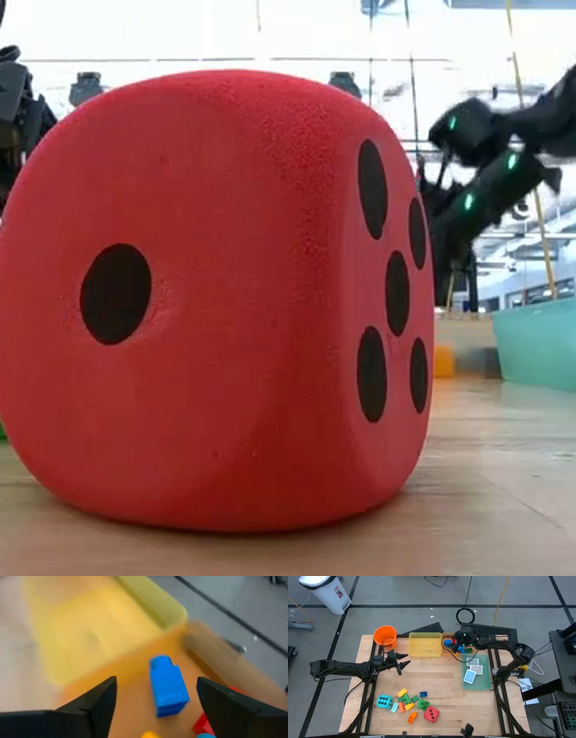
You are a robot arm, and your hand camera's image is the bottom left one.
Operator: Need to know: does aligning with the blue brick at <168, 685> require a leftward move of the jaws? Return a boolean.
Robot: False
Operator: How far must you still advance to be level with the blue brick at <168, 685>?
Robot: ~25 mm
